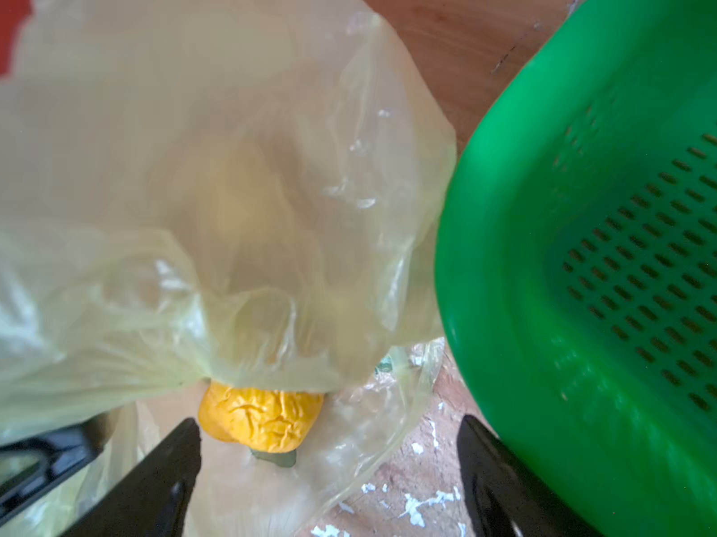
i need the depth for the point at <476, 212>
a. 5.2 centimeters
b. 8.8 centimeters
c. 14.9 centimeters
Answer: b
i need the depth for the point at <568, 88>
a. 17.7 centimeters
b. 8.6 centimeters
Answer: b
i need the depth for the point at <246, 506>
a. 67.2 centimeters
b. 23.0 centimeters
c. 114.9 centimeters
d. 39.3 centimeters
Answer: b
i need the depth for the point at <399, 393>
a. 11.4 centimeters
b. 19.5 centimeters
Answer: b
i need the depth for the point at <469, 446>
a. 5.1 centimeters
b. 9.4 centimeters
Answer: b
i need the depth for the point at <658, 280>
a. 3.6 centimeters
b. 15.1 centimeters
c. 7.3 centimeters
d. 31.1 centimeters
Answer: b
